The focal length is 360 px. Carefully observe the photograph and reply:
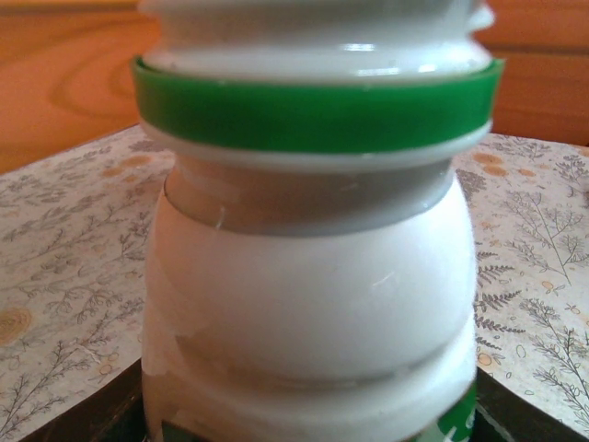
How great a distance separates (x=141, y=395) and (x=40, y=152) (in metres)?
0.604

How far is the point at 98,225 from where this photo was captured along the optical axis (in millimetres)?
355

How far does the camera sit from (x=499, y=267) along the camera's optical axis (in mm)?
301

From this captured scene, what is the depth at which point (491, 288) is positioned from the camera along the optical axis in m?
0.279

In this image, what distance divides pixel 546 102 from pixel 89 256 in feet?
2.241

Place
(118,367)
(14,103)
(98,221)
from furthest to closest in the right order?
(14,103) → (98,221) → (118,367)

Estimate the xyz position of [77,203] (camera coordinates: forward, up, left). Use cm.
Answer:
(39.3, 1.9, 24.0)

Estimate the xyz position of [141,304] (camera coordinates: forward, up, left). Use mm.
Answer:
(264, -62, 113)

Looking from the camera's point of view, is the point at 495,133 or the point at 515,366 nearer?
the point at 515,366

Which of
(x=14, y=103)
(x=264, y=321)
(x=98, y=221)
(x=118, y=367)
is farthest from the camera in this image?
(x=14, y=103)

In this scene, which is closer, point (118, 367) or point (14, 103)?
point (118, 367)

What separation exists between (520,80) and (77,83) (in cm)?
71.3

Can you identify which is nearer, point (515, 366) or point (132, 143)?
point (515, 366)

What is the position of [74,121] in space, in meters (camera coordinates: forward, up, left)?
(0.573, 0.160, 0.356)

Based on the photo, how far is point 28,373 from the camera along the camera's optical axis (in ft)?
0.707

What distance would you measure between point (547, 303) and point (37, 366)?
0.352 m

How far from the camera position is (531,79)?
57.2 cm

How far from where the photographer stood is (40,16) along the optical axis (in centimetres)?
49.9

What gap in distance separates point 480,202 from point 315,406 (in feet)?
1.307

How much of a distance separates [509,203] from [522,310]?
0.563 ft

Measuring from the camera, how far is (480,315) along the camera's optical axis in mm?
256

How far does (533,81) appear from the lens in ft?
1.876

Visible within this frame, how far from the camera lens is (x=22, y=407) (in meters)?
0.198
